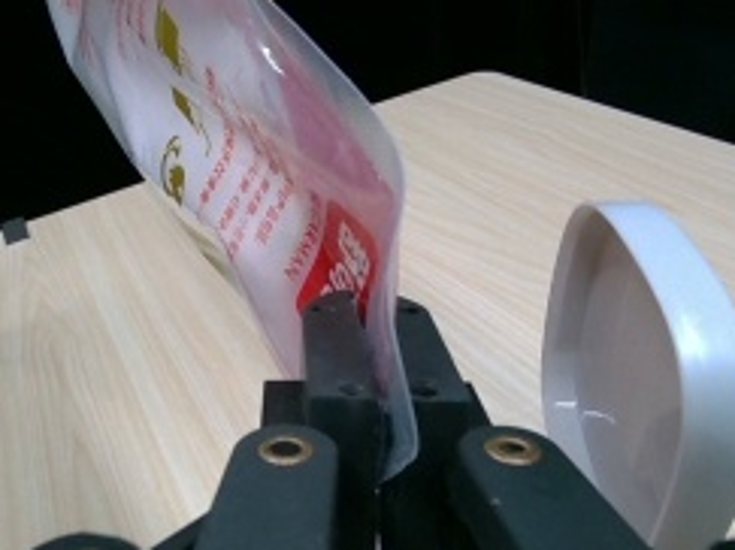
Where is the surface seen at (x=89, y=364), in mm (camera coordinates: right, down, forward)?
(-176, 56, 398)

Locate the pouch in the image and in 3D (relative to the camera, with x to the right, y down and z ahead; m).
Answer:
(237, 140), at (-0.026, -0.026, 0.129)

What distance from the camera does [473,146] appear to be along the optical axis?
60.1 centimetres

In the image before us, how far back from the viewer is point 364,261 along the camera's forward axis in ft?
0.35

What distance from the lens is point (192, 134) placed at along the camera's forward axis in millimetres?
146

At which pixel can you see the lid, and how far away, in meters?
[645,382], 0.149 meters

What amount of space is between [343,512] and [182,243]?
458mm

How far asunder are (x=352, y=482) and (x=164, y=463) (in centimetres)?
27.5

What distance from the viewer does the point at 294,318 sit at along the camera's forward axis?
133 mm

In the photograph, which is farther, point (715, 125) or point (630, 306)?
point (715, 125)

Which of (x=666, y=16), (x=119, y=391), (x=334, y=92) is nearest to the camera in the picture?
(x=334, y=92)

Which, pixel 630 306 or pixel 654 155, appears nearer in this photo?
pixel 630 306

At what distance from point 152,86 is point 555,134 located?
1.682ft

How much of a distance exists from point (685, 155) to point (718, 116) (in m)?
1.13

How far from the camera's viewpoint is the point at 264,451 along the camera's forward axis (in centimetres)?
7.0

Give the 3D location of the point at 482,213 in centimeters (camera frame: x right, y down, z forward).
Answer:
(8.4, -4.6, 50.2)

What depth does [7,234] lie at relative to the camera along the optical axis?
0.56 m

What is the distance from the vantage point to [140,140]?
153 millimetres

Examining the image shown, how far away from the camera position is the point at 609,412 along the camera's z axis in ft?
0.55
